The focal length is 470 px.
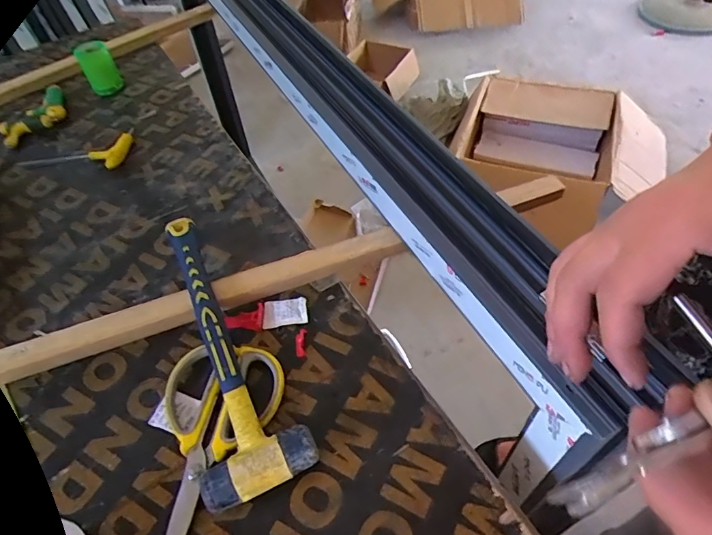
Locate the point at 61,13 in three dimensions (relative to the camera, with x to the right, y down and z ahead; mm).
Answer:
(-917, -792, 1475)

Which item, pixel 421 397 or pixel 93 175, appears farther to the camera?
pixel 93 175

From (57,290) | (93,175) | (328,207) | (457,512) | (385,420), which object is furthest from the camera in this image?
(328,207)

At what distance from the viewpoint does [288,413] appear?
1.194ft

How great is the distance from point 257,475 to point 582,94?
1.89 m

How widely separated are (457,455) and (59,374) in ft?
1.09

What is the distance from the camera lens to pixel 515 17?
235.3 cm

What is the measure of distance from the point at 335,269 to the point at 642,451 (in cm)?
31.3

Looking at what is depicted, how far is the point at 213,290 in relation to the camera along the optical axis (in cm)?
41.6

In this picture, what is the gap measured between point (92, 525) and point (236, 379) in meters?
0.13

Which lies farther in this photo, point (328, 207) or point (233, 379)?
point (328, 207)

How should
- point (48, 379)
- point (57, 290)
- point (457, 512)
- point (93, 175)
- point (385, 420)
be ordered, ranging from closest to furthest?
point (457, 512)
point (385, 420)
point (48, 379)
point (57, 290)
point (93, 175)

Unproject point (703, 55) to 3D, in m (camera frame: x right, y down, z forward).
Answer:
(1.624, -0.990, 2.211)

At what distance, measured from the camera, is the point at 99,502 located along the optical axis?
13.07 inches

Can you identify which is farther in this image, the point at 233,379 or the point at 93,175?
the point at 93,175

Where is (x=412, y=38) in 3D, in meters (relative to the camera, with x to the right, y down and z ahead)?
(0.271, -1.090, 2.255)

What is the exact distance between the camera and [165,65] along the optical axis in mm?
739

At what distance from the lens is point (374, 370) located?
0.38 metres

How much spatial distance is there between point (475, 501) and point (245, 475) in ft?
0.50

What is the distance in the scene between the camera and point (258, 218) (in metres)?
0.50

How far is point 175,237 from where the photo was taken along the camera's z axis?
433mm

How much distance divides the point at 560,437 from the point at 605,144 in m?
1.64

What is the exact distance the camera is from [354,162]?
0.47 meters
